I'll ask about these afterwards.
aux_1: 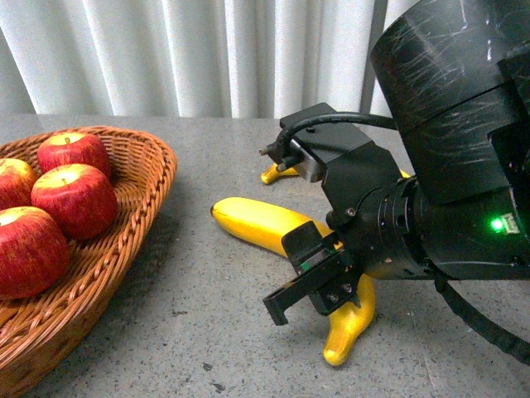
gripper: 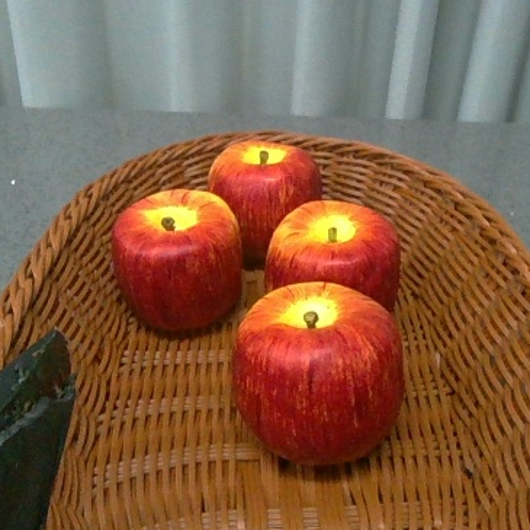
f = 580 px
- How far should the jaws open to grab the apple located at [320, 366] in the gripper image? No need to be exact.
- 0.07 meters
